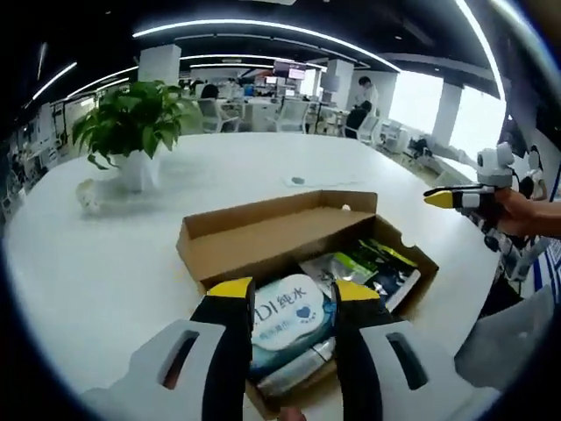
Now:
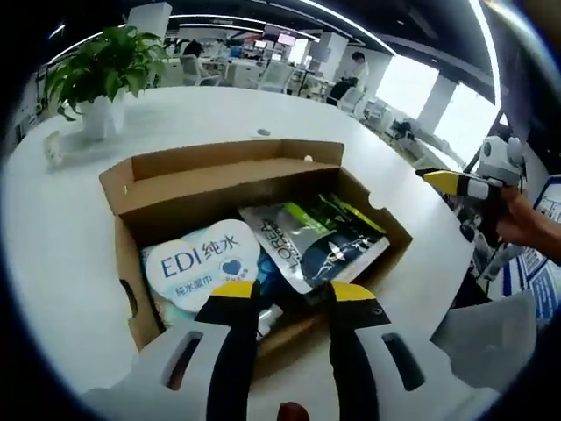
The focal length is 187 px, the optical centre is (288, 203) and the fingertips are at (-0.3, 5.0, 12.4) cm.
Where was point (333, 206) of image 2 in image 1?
[373, 250]
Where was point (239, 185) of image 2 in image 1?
[300, 246]
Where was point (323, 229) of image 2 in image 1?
[368, 272]
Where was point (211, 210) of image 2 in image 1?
[276, 266]
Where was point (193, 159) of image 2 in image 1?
[244, 217]
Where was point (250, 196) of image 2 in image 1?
[307, 251]
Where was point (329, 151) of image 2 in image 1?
[364, 200]
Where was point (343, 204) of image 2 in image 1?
[380, 246]
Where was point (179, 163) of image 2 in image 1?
[231, 222]
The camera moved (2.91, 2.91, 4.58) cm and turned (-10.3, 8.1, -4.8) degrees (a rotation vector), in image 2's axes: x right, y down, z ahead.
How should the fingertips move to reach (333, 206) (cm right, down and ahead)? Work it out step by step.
Same point in image 1: (373, 250)
Lens distortion: too large to triangulate
Estimated depth ≈ 24.8 cm
Right of the camera = (x − centre x) × depth ÷ focal length = (333 − 288) × 24.8 ÷ 187 = 6.0 cm
Down from the camera = (y − centre y) × depth ÷ focal length = (206 − 203) × 24.8 ÷ 187 = 0.4 cm
From the fingertips = (right, down, depth) − fingertips = (6.0, 0.4, 24.8) − (-0.3, 5.0, 12.4) = (6.3, -4.6, 12.4) cm
Between the fingers? no
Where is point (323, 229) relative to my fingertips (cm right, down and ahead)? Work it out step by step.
Same point in image 1: (368, 272)
Lens distortion: too large to triangulate
Estimated depth ≈ 20.4 cm
Right of the camera = (x − centre x) × depth ÷ focal length = (323 − 288) × 20.4 ÷ 187 = 3.8 cm
Down from the camera = (y − centre y) × depth ÷ focal length = (229 − 203) × 20.4 ÷ 187 = 2.8 cm
From the fingertips = (right, down, depth) − fingertips = (3.8, 2.8, 20.4) − (-0.3, 5.0, 12.4) = (4.1, -2.2, 8.0) cm
Between the fingers? no
